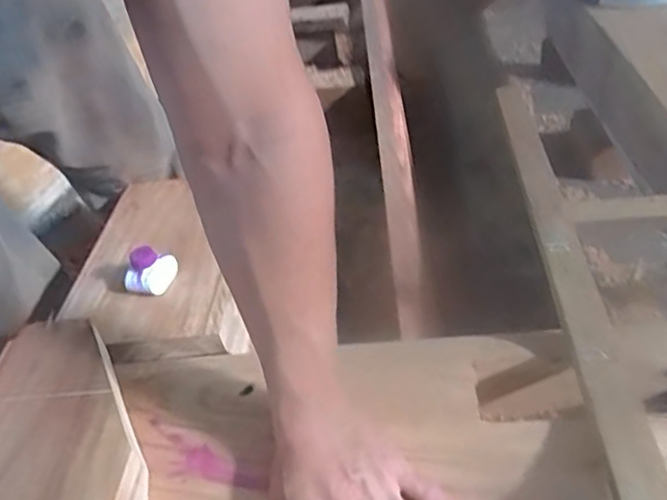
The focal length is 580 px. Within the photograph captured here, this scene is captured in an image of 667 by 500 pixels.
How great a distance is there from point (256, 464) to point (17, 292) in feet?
1.50

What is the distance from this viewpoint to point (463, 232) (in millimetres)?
1343

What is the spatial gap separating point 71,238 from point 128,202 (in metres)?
0.78

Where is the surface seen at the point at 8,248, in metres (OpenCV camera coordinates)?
(-0.411, -0.002, 0.756)

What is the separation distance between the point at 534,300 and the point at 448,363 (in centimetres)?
64.0

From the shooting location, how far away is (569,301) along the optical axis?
1.794 feet

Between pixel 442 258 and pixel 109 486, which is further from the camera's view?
pixel 442 258

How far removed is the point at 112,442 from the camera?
489 mm

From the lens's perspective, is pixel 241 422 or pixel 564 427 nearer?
pixel 564 427

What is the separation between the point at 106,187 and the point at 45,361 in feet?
1.21

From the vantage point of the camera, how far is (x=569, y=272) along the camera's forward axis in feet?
1.87

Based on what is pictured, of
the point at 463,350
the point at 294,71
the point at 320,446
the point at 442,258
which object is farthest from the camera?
the point at 442,258

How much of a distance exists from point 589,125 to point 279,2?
4.151ft

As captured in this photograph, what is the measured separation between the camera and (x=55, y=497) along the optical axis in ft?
1.51

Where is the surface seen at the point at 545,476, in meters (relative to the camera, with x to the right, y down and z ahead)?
(0.169, 0.180, 0.455)

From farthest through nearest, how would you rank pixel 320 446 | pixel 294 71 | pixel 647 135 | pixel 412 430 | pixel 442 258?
pixel 442 258
pixel 647 135
pixel 412 430
pixel 320 446
pixel 294 71

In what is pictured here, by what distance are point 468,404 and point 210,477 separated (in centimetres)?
23.1

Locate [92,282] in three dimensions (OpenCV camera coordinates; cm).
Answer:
(-28.9, 3.9, 71.2)

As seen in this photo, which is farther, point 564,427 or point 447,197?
point 447,197

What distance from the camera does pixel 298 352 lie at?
40.8 centimetres

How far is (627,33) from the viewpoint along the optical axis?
103.3cm

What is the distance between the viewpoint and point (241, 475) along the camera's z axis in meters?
0.50

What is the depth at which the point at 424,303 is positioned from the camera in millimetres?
980
